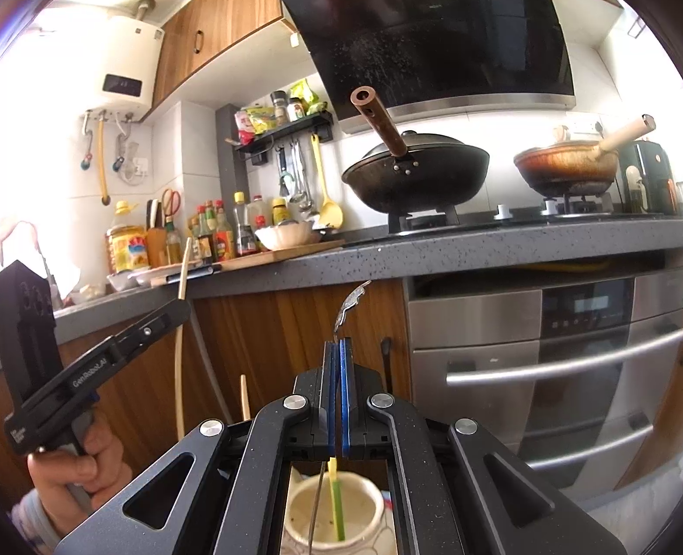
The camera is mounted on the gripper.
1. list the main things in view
pans, stove, range hood, bottles, bowl, scissors, hanging utensils, cabinets, water heater, cream container, a hand, grippers
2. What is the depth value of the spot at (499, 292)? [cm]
Seen from the camera, the spot at (499, 292) lies at a depth of 32.5 centimetres.
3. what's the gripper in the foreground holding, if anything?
It appears to be holding a thin utensil with an ornate silver end between its jaws.
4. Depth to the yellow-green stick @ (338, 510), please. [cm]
From the viewpoint of this photo, the yellow-green stick @ (338, 510) is 15.6 centimetres away.
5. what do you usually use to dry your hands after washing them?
a towel
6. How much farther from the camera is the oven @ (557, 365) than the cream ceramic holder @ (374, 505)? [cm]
From the viewpoint, the oven @ (557, 365) is farther than the cream ceramic holder @ (374, 505) by approximately 11.3 centimetres.
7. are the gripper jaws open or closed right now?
The jaws are closed, or very nearly so.
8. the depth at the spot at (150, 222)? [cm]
The spot at (150, 222) sits 80.5 centimetres from the camera.
